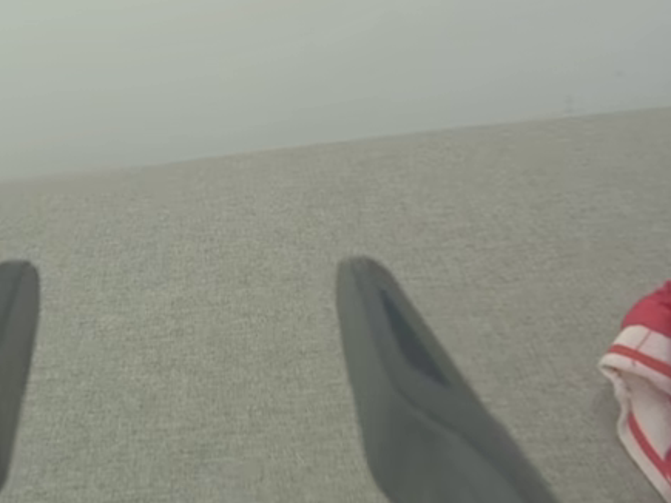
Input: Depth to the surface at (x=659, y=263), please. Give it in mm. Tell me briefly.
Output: The surface at (x=659, y=263) sits 345 mm from the camera.
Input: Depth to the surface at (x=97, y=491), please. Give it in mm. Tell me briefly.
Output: The surface at (x=97, y=491) sits 251 mm from the camera.
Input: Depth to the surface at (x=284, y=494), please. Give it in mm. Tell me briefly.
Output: The surface at (x=284, y=494) sits 251 mm from the camera.
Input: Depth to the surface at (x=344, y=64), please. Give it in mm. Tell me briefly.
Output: The surface at (x=344, y=64) sits 645 mm from the camera.
